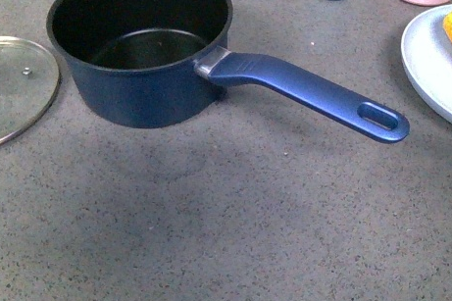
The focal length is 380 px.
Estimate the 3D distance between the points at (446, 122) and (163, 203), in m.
0.296
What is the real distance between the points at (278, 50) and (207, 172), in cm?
19.2
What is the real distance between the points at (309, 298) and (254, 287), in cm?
4.2
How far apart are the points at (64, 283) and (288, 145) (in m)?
0.223
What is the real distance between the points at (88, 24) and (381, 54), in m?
0.334
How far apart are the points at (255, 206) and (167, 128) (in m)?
0.120
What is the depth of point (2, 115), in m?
0.390
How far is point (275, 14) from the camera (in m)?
0.510
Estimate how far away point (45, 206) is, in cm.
33.0
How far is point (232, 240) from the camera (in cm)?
31.3
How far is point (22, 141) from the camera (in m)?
0.370
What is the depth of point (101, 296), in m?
0.282
